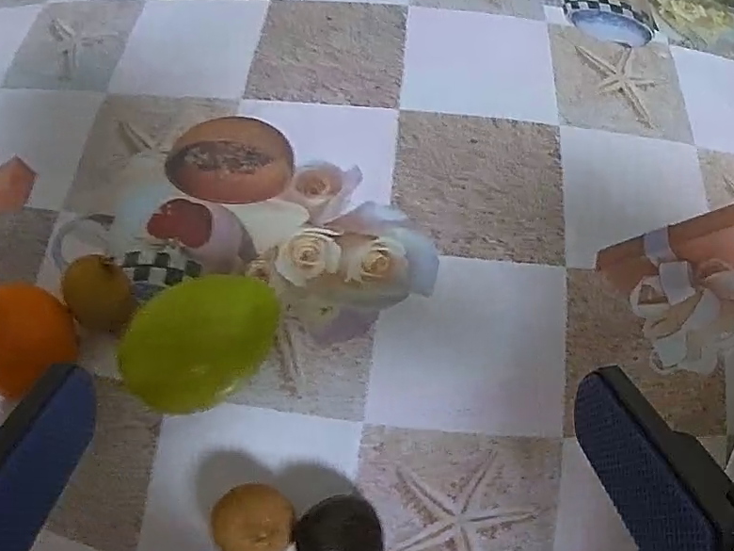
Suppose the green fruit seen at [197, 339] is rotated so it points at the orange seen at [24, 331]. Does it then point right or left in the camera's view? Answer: Left
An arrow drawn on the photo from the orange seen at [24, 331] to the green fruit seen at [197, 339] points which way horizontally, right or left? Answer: Right
